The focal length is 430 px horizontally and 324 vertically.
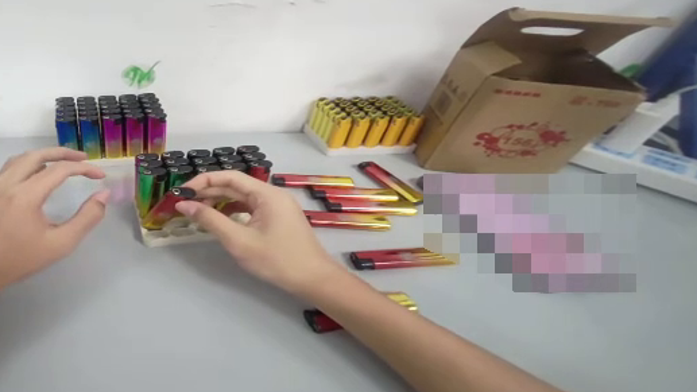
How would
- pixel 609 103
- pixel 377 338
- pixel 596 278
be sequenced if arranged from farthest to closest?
pixel 609 103, pixel 596 278, pixel 377 338

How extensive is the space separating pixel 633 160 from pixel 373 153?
10.66 inches

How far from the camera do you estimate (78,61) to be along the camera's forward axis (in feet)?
1.242

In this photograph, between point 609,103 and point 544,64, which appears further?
point 544,64

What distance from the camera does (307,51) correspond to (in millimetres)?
488

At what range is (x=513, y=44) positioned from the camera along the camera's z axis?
1.642 feet

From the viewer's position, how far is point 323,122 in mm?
534

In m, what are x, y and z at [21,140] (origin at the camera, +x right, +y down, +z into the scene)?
(-0.366, -0.077, 0.407)

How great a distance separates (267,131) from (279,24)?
18.2cm

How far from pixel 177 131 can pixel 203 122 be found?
4.0cm

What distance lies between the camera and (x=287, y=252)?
0.981 ft

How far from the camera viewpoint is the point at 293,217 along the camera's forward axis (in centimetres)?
30.8

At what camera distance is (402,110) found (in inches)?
22.07

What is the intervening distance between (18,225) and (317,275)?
0.633ft

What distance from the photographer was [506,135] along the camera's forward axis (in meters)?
0.529

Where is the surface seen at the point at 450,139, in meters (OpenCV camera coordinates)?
(0.100, -0.082, 0.533)

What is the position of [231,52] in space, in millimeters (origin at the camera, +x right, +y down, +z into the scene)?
(-114, -205, 443)

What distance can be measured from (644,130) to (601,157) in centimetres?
5.2

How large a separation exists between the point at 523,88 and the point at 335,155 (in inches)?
7.40

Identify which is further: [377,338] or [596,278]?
[596,278]

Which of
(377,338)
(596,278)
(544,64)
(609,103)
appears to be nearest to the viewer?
(377,338)

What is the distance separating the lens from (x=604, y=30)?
515 millimetres
